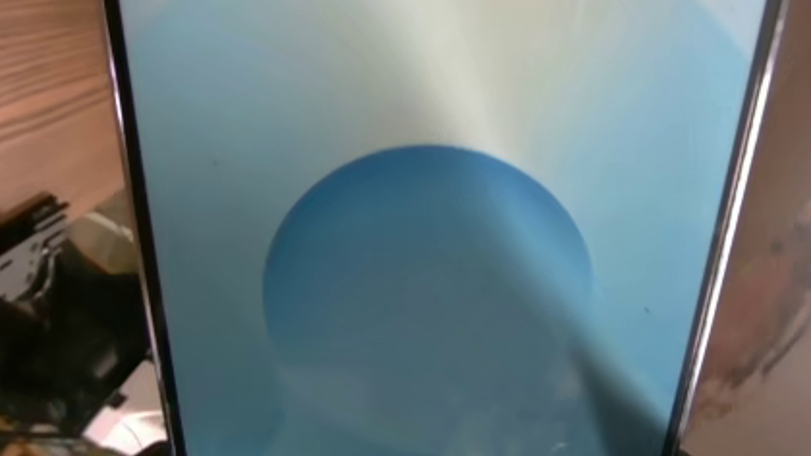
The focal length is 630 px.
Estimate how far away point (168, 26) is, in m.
0.064
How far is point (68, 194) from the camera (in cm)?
60.2
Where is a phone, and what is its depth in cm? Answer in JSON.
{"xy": [443, 87], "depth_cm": 6.6}
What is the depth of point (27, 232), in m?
0.543
